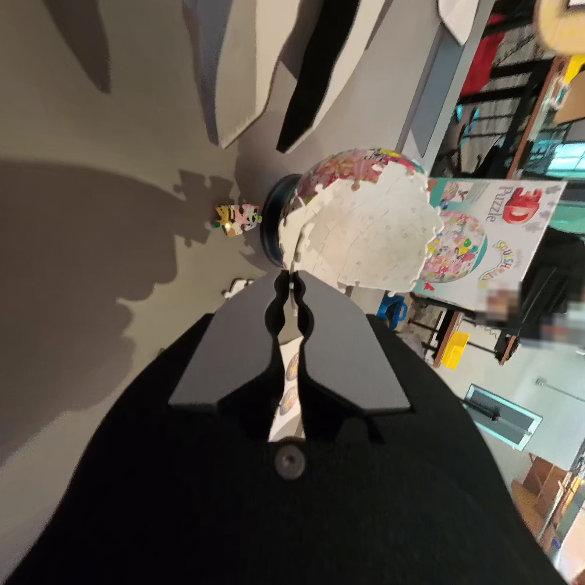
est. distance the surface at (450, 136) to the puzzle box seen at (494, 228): 117 inches
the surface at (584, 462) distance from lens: 152 inches
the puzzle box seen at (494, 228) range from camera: 14 inches
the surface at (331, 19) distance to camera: 4 inches
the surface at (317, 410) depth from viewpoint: 3 inches
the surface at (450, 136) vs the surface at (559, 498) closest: the surface at (450, 136)
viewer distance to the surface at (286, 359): 12 inches
